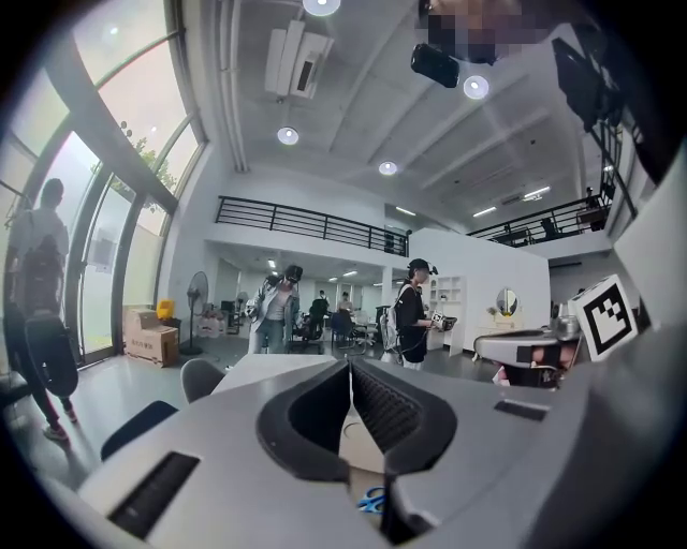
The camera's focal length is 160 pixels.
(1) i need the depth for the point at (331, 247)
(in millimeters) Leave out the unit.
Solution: 4315
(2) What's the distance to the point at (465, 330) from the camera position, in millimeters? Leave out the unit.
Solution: 3123
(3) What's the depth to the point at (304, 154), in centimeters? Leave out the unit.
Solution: 436.7
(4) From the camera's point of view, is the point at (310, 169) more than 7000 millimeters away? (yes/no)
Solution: no
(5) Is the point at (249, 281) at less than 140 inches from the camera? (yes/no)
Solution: no
